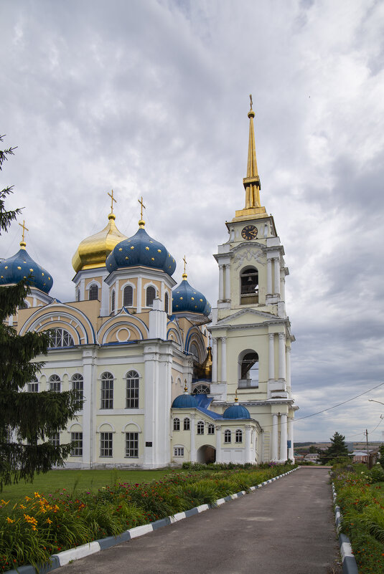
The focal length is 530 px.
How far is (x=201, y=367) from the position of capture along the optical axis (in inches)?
1528

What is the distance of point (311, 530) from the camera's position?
966 centimetres

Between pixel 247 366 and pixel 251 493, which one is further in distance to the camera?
pixel 247 366

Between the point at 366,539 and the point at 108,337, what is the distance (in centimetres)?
2770

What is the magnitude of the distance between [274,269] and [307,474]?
1330cm

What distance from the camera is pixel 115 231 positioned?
42594mm

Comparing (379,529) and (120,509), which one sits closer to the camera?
(379,529)

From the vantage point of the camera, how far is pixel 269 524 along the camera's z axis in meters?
10.1

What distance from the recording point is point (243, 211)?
1539 inches

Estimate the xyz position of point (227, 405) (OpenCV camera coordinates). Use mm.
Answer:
(2249, 7572, 34062)

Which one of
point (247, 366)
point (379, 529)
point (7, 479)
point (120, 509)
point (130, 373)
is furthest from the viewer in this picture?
point (247, 366)

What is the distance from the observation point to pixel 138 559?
712cm

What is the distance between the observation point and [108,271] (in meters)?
39.1

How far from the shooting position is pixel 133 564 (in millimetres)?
6887

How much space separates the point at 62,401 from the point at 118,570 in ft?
19.8

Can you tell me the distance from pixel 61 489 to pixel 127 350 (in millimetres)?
17366

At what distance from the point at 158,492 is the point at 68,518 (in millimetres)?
3295

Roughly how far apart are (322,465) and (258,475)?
92.8 ft

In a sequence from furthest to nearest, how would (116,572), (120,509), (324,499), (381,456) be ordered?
(381,456)
(324,499)
(120,509)
(116,572)

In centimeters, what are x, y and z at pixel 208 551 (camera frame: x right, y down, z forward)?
(24, 380, 764)

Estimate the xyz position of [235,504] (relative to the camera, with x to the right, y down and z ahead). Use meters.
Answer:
(1.07, 5.38, 13.18)

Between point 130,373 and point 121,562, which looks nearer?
point 121,562

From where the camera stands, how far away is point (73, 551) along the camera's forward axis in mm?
7078
